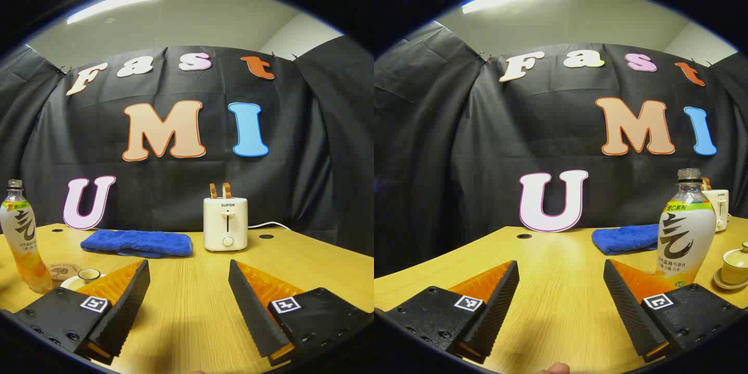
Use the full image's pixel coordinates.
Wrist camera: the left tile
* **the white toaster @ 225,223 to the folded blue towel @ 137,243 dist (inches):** 10.5
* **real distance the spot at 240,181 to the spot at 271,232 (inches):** 11.7
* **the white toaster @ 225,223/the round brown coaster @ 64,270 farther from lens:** white toaster
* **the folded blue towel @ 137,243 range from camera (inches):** 17.4
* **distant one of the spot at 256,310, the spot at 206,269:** spot at 206,269
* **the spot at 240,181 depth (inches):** 28.6
